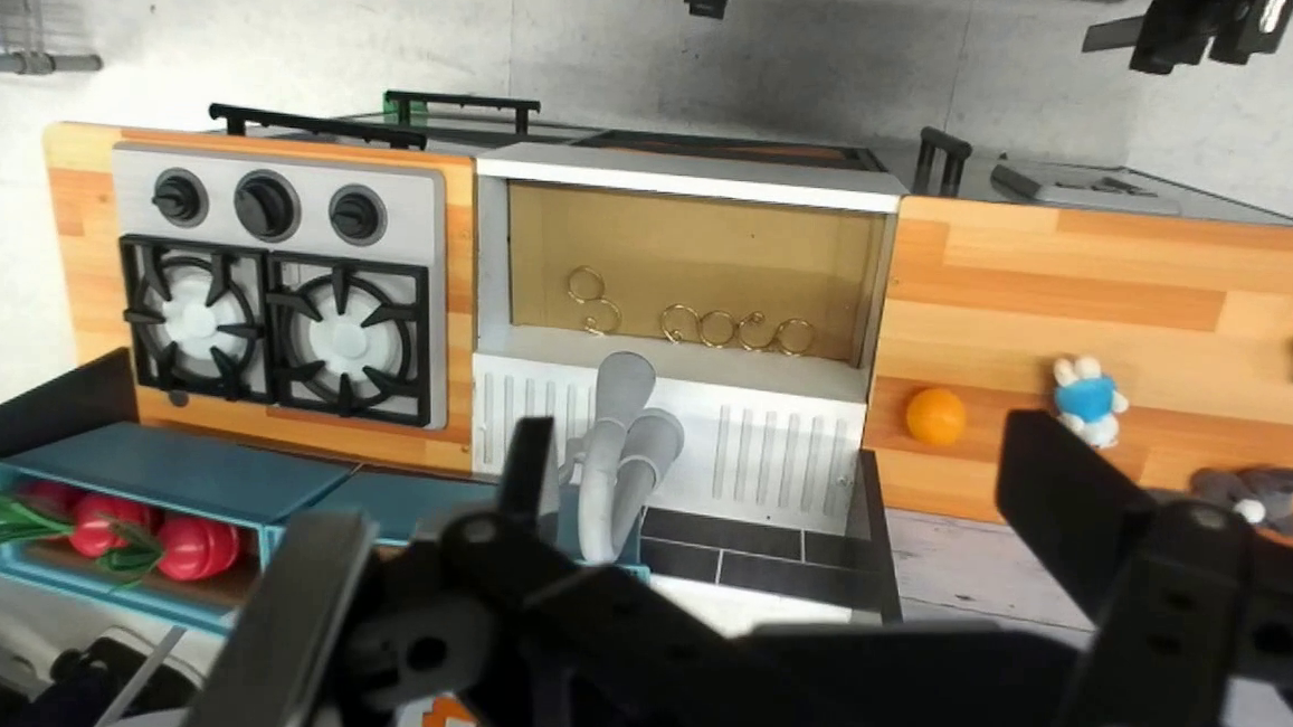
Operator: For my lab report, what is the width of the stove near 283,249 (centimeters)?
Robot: 21.7 cm
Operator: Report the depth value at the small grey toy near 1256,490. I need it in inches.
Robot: 21.7 in
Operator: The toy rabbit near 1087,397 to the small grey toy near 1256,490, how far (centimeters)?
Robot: 13.5 cm
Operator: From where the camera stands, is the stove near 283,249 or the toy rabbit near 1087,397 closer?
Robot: the toy rabbit
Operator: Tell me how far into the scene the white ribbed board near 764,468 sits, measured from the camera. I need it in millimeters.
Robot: 637 mm
